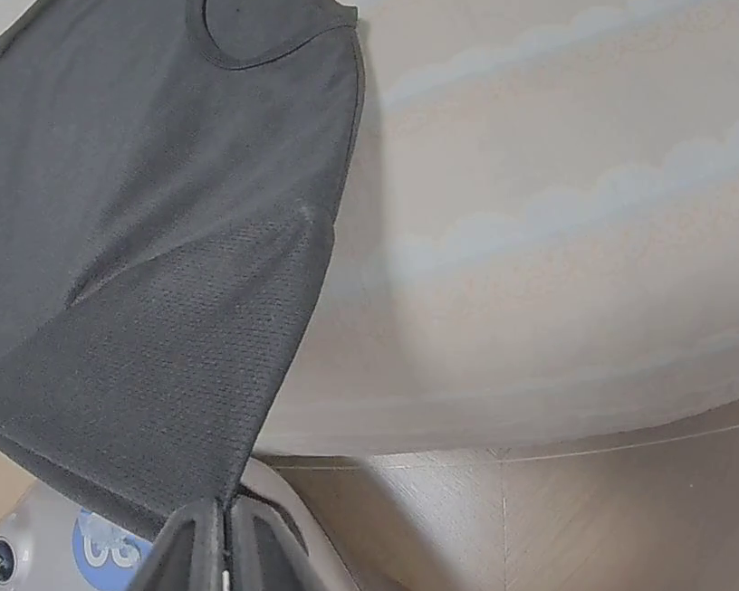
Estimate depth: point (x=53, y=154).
About 24.4 centimeters

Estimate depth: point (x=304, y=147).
About 18.9 centimeters

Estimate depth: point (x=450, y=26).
About 20.7 centimeters

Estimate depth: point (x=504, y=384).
About 20.0 centimeters

